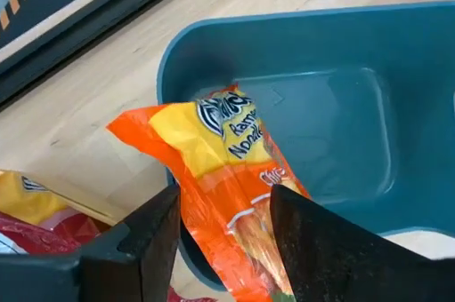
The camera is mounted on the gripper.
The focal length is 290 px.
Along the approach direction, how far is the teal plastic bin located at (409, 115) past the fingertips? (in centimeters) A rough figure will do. approx. 13 centimeters
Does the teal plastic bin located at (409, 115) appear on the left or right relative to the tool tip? right
